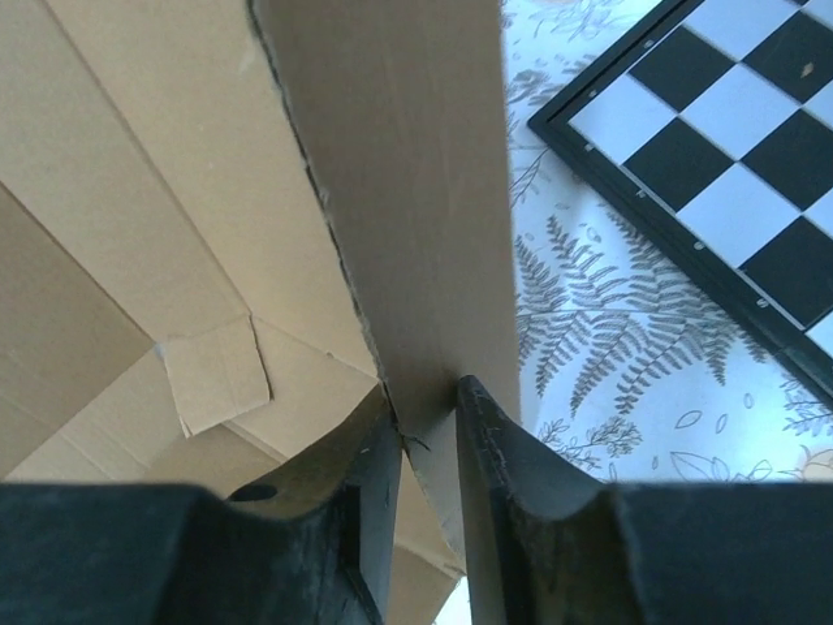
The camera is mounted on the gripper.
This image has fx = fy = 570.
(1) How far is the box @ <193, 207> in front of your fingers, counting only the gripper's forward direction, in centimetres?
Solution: 12.9 centimetres
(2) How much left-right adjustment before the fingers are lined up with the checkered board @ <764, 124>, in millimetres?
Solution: 149 millimetres to the right
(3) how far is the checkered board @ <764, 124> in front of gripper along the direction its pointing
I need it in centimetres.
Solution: 14.4 centimetres
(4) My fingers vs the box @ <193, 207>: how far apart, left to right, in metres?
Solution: 0.112 metres to the left
